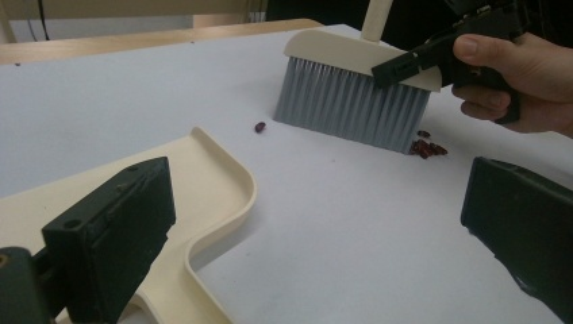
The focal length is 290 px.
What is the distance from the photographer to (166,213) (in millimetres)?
85

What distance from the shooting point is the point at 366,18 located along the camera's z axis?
28.7 cm

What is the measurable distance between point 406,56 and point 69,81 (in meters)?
0.328

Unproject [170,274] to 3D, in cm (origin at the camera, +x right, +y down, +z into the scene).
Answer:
(-6.5, 6.3, 16.4)

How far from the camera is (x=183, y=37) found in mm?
476

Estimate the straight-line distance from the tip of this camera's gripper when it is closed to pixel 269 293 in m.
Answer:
0.095

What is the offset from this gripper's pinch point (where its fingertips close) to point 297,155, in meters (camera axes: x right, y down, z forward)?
(0.001, -0.008, 0.160)

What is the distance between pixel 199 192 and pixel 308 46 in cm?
17.8

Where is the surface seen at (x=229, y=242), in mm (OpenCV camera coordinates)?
(-37, 52, 189)

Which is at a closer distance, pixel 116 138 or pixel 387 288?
pixel 387 288

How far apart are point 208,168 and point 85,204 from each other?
0.173 meters

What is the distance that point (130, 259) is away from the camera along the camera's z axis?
0.068 meters

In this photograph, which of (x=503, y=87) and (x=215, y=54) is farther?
(x=215, y=54)

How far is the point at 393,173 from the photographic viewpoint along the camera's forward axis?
0.279 m

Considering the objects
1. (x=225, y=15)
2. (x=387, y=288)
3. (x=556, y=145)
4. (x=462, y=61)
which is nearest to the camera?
(x=387, y=288)

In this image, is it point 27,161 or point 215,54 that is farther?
point 215,54

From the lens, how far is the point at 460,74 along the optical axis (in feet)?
0.899

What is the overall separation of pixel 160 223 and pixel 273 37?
0.492m

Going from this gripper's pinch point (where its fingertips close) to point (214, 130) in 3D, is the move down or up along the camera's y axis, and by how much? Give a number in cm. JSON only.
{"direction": "up", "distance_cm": 3.2}

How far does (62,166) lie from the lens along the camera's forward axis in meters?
0.207

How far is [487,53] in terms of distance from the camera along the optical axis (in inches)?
9.55

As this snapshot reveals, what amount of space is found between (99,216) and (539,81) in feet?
1.083

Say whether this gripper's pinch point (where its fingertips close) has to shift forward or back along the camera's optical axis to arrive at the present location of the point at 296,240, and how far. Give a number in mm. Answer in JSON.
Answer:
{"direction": "forward", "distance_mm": 89}

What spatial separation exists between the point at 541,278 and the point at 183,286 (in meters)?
0.154

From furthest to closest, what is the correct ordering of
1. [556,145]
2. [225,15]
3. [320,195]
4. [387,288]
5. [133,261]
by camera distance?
[225,15], [556,145], [320,195], [387,288], [133,261]

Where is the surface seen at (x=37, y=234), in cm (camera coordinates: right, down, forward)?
(-14.2, 4.1, 16.6)

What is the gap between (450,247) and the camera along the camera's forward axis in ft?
0.733
